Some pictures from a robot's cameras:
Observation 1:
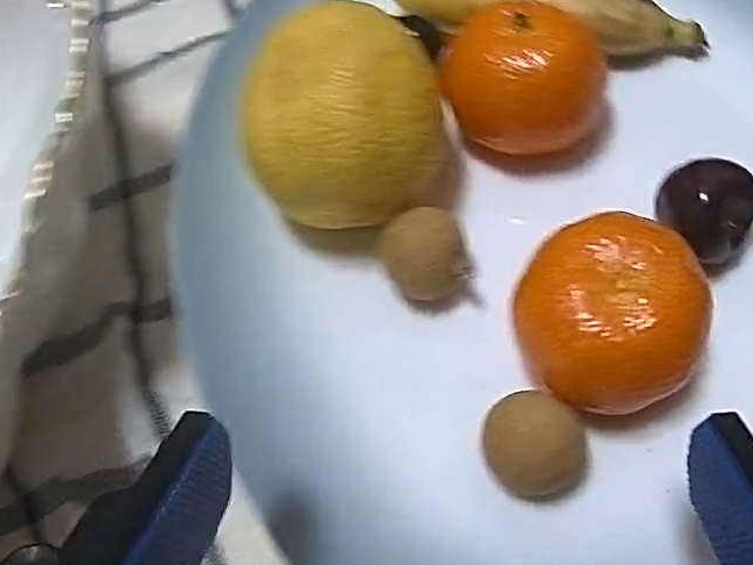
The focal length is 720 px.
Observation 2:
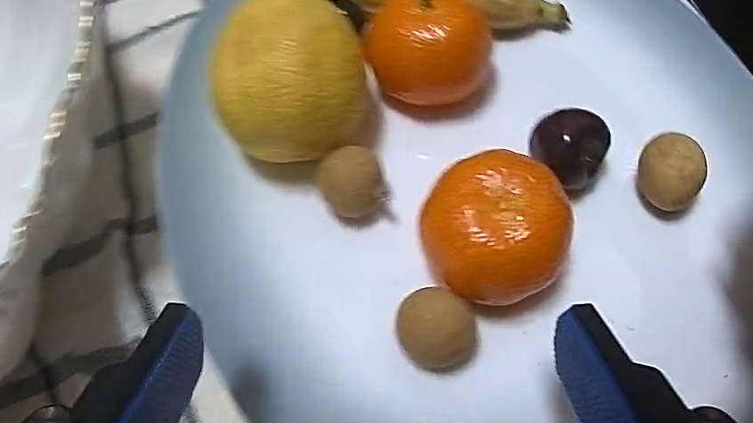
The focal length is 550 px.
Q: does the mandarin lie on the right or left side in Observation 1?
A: right
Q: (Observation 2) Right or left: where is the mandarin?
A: right
